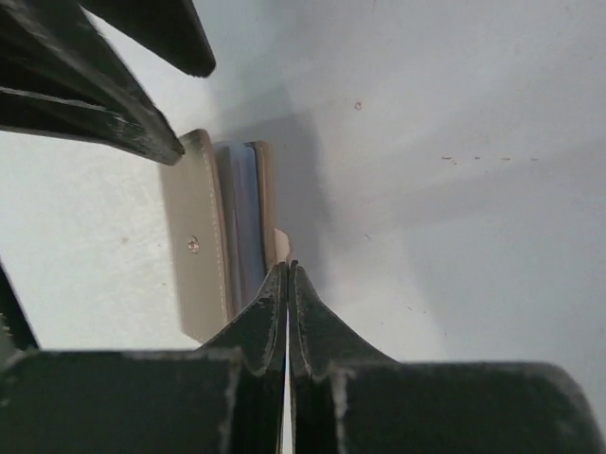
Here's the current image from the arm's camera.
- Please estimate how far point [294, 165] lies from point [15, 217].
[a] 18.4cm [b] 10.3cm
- a
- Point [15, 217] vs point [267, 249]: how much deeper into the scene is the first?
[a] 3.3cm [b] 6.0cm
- b
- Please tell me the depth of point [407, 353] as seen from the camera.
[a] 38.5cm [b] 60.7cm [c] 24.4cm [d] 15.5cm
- c
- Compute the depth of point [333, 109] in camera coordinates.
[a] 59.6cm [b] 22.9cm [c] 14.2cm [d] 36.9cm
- b
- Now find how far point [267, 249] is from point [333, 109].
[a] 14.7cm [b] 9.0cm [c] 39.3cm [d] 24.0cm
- b
